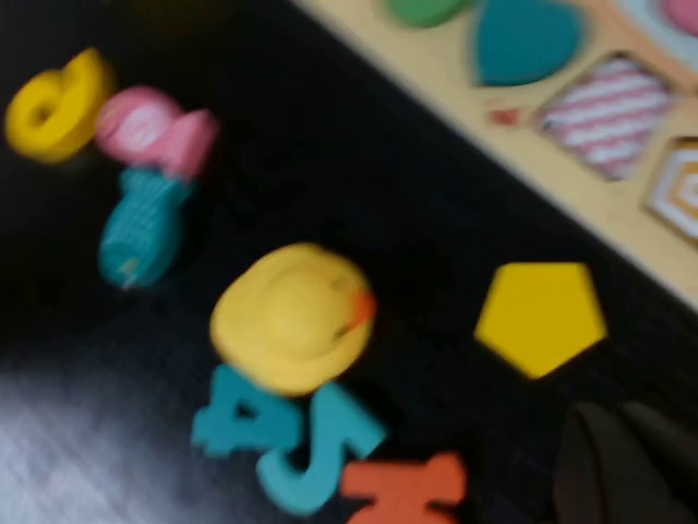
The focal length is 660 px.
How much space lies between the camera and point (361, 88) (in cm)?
22.4

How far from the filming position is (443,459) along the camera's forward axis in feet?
0.652

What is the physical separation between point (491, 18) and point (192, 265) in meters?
0.129

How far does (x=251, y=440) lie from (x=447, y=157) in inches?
4.41

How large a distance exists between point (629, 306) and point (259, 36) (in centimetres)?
15.4

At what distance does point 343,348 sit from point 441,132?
0.077 metres

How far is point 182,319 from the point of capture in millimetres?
232

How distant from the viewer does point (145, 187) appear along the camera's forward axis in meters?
0.237

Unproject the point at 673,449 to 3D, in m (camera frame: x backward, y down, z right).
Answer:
(-0.094, 0.025, 0.047)

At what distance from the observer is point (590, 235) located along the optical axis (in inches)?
7.81

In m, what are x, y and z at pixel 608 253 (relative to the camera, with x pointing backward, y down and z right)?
(-0.197, -0.005, 0.079)

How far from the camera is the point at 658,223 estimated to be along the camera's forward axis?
0.629ft

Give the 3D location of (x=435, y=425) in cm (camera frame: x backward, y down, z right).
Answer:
(-20.4, 4.8, 3.0)

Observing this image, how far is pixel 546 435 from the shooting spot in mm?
196

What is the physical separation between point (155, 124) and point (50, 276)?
7.0 centimetres

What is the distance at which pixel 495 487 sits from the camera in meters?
0.198

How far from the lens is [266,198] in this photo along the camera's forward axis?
229mm

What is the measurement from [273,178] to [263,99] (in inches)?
1.14
